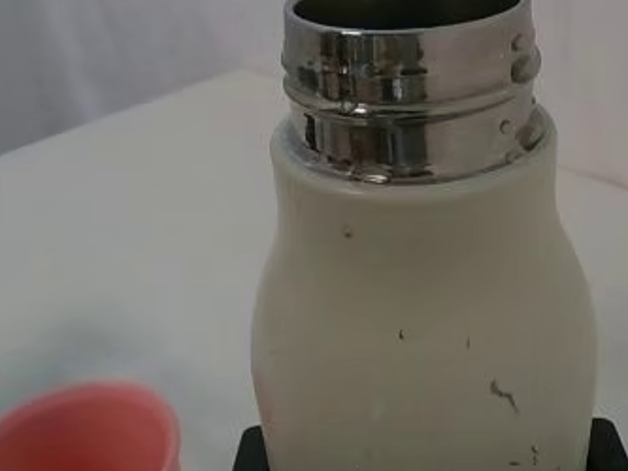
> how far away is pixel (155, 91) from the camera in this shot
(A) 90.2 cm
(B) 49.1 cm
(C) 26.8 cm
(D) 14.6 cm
(A) 90.2 cm
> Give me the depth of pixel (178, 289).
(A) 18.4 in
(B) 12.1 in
(A) 18.4 in
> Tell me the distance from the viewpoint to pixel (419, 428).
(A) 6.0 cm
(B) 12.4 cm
(B) 12.4 cm
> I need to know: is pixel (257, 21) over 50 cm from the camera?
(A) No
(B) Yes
(B) Yes
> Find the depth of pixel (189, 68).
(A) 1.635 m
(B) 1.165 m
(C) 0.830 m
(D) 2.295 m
(C) 0.830 m
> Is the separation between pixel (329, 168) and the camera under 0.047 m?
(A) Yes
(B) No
(B) No
